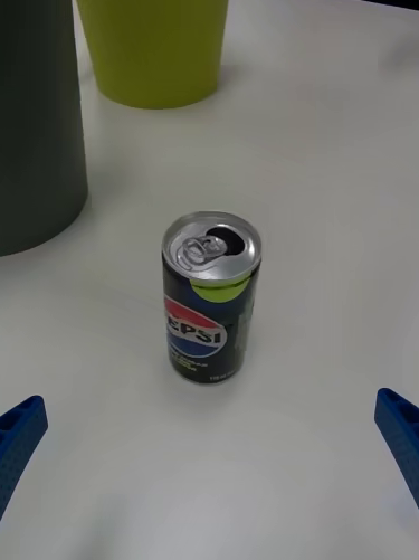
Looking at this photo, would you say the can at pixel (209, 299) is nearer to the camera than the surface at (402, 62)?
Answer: yes
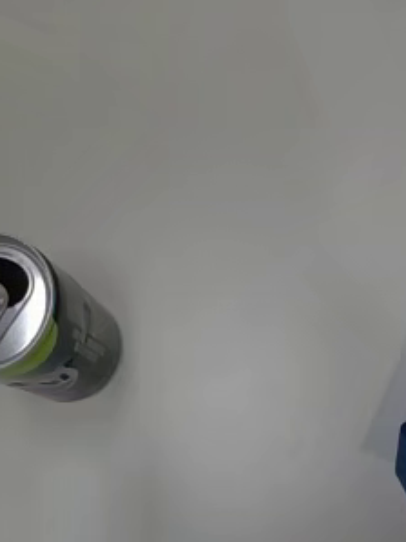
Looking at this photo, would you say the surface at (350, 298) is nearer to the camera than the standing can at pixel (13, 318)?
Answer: no
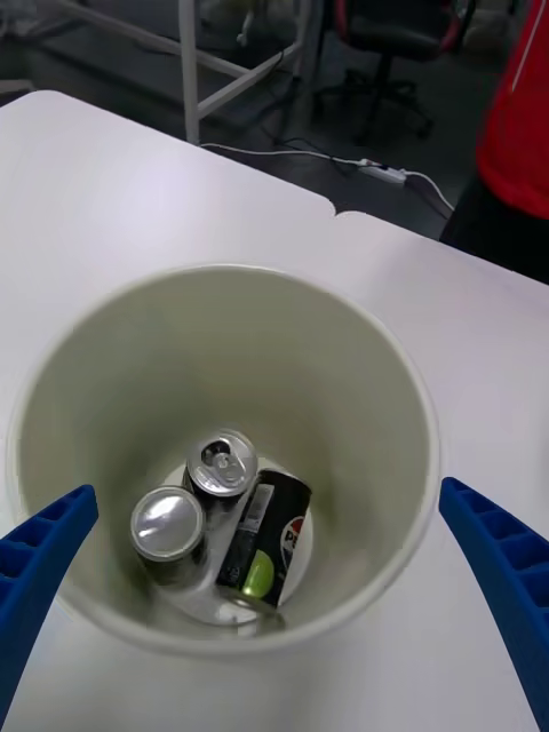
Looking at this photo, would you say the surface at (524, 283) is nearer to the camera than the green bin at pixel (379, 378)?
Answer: no
